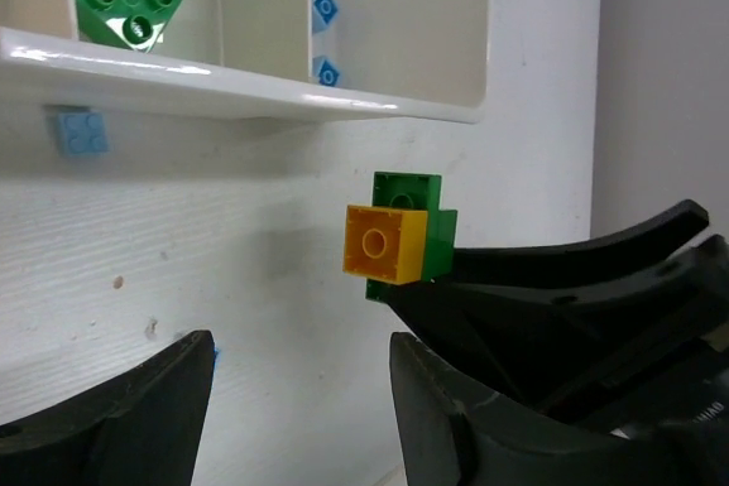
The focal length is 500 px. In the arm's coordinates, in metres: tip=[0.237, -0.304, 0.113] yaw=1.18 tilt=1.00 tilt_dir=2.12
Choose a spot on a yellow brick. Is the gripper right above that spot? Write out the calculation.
Yellow brick: at (384, 237)
Where the gripper would land: (154, 300)
Offset right in the image ≈ 0.067 m
Offset up in the image ≈ 0.029 m
Image right, in the arm's axes = (cos(yaw), sin(yaw)) = (cos(1.18), sin(1.18)) = (0.381, 0.925)
Image up, in the arm's axes = (-sin(yaw), cos(yaw)) = (-0.925, 0.381)
Move = offset right · image right + offset up · image up = 0.067 · (0.381, 0.925) + 0.029 · (-0.925, 0.381) = (-0.001, 0.073) m
New position = tip + move = (0.237, -0.304) + (-0.001, 0.073) = (0.236, -0.231) m
Distance to move = √((-0.001)² + 0.073²) = 0.073 m
Lined up (within 0.02 m)? 0.073 ≥ 0.02, so no
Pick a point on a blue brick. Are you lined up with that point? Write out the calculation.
Blue brick: at (81, 130)
Where the gripper would land: (154, 300)
Offset right in the image ≈ -0.031 m
Offset up in the image ≈ 0.073 m
Image right, in the arm's axes = (cos(yaw), sin(yaw)) = (cos(1.18), sin(1.18)) = (0.381, 0.925)
Image up, in the arm's axes = (-sin(yaw), cos(yaw)) = (-0.925, 0.381)
Move = offset right · image right + offset up · image up = -0.031 · (0.381, 0.925) + 0.073 · (-0.925, 0.381) = (-0.079, -0.001) m
New position = tip + move = (0.237, -0.304) + (-0.079, -0.001) = (0.158, -0.305) m
Distance to move = √((-0.079)² + (-0.001)²) = 0.079 m
Lined up (within 0.02 m)? 0.079 ≥ 0.02, so no
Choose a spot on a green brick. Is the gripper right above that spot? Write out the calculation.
Green brick: at (124, 13)
Where the gripper would land: (154, 300)
Offset right in the image ≈ -0.020 m
Offset up in the image ≈ 0.113 m
Image right, in the arm's axes = (cos(yaw), sin(yaw)) = (cos(1.18), sin(1.18)) = (0.381, 0.925)
Image up, in the arm's axes = (-sin(yaw), cos(yaw)) = (-0.925, 0.381)
Move = offset right · image right + offset up · image up = -0.020 · (0.381, 0.925) + 0.113 · (-0.925, 0.381) = (-0.112, 0.025) m
New position = tip + move = (0.237, -0.304) + (-0.112, 0.025) = (0.125, -0.279) m
Distance to move = √((-0.112)² + 0.025²) = 0.115 m
Lined up (within 0.02 m)? 0.115 ≥ 0.02, so no
